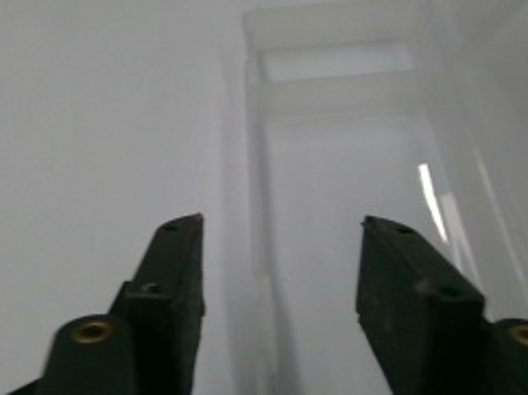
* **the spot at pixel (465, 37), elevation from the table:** 0.0 cm
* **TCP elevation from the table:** 4.0 cm
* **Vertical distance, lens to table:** 14.2 cm
